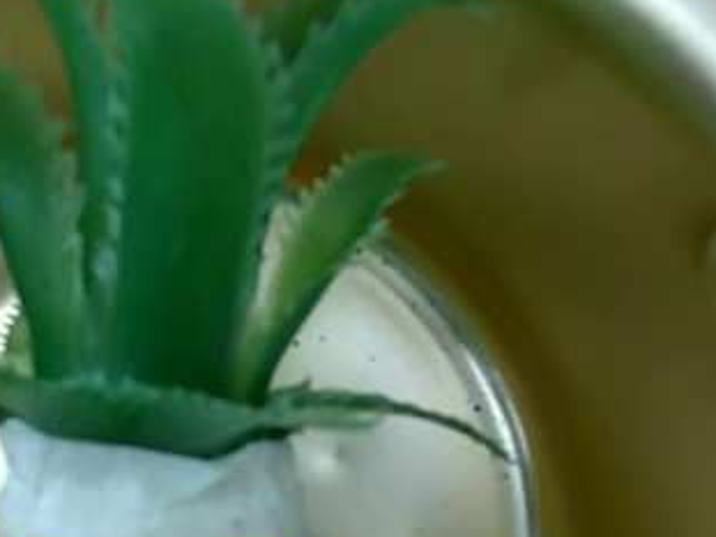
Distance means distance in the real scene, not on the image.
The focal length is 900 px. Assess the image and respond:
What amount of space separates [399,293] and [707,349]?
0.055 metres

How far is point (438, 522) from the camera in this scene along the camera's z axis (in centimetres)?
14.5

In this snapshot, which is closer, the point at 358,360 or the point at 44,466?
the point at 44,466

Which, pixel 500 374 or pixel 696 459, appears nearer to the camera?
pixel 696 459

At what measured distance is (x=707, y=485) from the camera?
4.39 inches

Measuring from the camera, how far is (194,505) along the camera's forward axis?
8.4 cm

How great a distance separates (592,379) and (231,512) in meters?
0.062

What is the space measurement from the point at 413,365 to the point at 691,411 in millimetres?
48

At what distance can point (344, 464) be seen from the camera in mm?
145

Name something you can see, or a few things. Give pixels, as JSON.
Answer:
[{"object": "pot wall", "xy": [636, 263]}]

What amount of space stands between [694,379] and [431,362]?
0.047m

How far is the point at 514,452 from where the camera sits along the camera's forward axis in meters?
0.147

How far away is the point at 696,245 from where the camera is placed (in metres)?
0.102

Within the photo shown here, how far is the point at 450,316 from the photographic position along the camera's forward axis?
0.149 metres

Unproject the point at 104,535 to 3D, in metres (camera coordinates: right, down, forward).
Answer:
(-0.024, 0.025, 0.081)

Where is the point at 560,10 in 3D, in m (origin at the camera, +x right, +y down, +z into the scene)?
(0.019, -0.025, 0.094)

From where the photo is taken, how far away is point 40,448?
8.6 cm
